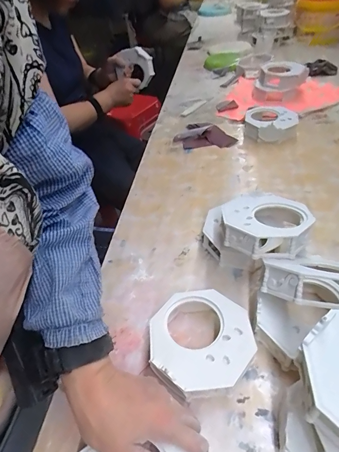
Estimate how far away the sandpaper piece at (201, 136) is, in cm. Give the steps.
Edges: (172, 141), (236, 139)
Physical size ≈ 15.1 cm
Size in the image = sqrt((236 - 172)^2 + (141 - 139)^2) = 64 px
Focal length ≈ 320 px
Distance from the camera = focal length * physical size / size in the image = 320 * 15.1 / 64 = 75.5 cm
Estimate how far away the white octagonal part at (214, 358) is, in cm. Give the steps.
Edges: (203, 289), (203, 396)
Physical size ≈ 12.5 cm
Size in the image = 396 - 289 = 107 px
Distance from the camera = focal length * physical size / size in the image = 320 * 12.5 / 107 = 37.4 cm
